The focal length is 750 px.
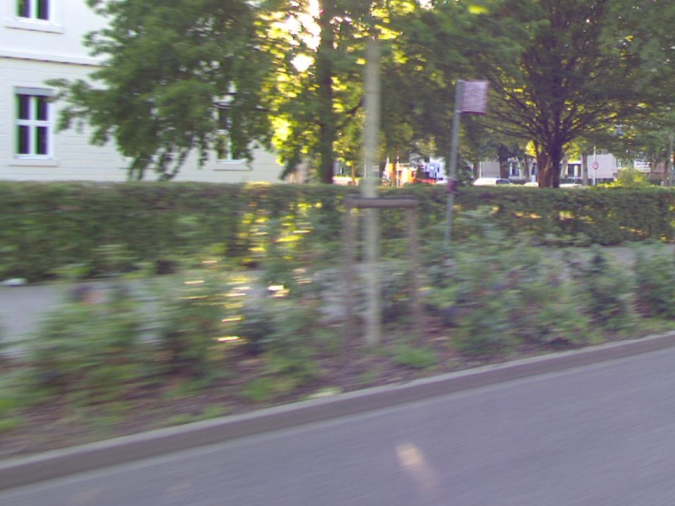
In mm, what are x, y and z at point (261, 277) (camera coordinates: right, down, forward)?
(-580, 179, 6284)

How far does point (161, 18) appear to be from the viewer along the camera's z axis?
45.3 feet

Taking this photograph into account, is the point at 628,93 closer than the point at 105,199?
No

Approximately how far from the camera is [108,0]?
51.6 ft

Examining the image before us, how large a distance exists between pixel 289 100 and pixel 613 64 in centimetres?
894

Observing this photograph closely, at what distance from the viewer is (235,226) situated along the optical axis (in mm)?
12280

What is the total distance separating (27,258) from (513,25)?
9.62m

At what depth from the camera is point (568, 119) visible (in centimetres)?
2042

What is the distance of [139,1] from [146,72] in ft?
4.44

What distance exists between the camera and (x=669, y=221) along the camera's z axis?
16.6 m

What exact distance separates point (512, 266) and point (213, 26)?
27.3ft

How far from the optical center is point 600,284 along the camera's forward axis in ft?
29.0

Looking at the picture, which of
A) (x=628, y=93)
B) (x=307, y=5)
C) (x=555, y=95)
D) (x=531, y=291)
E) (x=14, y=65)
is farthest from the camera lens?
(x=14, y=65)

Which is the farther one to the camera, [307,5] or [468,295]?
[468,295]

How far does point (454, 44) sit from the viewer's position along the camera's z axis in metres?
13.8

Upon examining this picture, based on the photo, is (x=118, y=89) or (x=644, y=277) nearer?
(x=644, y=277)

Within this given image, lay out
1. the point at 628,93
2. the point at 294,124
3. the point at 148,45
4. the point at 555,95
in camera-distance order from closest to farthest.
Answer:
the point at 294,124 < the point at 148,45 < the point at 628,93 < the point at 555,95

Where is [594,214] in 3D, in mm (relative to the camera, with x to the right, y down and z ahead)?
(5467, -765, 15442)

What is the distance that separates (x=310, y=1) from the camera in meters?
6.30

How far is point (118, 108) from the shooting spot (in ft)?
52.2

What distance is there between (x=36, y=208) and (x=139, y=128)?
16.5 ft

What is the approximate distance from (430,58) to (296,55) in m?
2.34

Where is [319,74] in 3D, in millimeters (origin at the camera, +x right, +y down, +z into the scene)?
(-337, -3420, 15058)
